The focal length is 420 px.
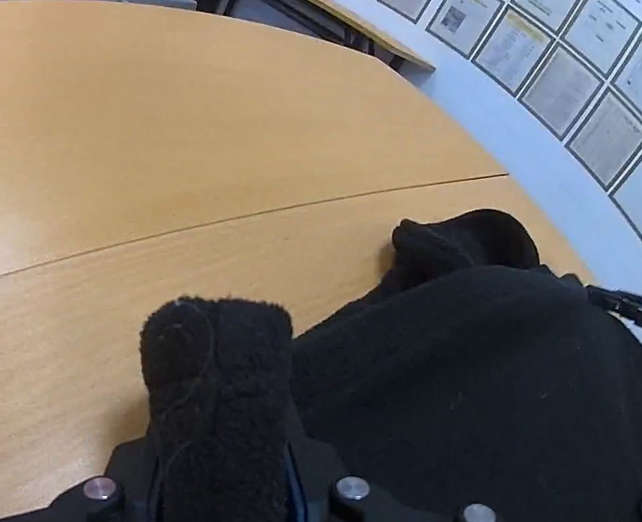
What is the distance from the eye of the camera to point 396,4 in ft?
5.619

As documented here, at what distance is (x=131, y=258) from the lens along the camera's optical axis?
0.485ft

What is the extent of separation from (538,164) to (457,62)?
54.1cm

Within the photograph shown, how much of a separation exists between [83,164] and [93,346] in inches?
3.78

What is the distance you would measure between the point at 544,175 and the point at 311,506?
5.786 ft

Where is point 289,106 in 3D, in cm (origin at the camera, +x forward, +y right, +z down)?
(33.1, -2.1, -12.6)

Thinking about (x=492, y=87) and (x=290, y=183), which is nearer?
(x=290, y=183)

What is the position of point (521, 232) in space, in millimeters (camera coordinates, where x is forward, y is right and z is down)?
(303, 158, -24)

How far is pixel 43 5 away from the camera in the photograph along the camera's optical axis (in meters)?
0.276

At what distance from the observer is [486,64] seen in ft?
5.125

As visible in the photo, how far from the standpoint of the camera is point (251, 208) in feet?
0.681

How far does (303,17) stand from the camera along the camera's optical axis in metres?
1.711

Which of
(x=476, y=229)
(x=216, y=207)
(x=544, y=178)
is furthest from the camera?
(x=544, y=178)

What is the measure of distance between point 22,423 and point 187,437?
56 mm

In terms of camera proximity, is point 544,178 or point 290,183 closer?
point 290,183

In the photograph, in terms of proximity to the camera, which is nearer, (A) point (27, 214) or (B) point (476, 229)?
(A) point (27, 214)

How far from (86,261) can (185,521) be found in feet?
0.349

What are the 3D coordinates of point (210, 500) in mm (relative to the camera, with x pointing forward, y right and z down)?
(67, -19, 44)

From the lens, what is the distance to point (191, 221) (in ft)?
0.587

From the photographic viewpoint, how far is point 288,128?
297mm

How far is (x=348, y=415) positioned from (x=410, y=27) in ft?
6.482

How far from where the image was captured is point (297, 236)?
211 mm

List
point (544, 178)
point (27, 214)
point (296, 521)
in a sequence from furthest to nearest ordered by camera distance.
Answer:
1. point (544, 178)
2. point (27, 214)
3. point (296, 521)
